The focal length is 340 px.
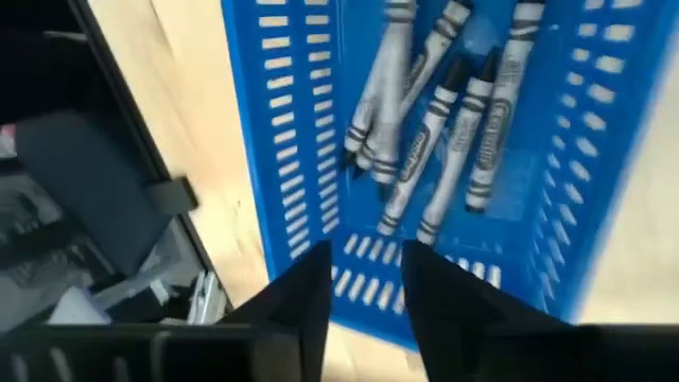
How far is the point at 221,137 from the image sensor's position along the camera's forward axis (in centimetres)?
21.2

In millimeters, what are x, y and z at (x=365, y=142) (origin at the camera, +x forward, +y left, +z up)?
(160, -14, 24)

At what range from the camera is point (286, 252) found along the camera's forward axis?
154 mm

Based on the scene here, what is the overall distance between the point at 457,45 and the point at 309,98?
0.062m

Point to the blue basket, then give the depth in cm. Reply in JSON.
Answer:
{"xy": [286, 159], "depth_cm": 14.2}

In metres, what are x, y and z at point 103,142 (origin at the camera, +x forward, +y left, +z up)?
(0.269, 0.183, 0.040)

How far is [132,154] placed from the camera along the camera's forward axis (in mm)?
260

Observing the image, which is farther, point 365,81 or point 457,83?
point 365,81

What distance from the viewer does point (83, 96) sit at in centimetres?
25.3

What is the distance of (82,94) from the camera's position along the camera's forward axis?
25.3 cm

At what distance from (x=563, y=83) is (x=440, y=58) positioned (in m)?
0.043

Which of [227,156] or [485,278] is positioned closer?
[485,278]

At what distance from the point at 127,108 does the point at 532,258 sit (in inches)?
10.30

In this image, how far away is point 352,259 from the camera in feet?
0.559

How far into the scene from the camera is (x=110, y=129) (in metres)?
0.258

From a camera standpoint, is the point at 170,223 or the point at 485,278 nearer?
the point at 485,278

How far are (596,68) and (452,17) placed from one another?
50 millimetres

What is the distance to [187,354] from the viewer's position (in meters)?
0.035
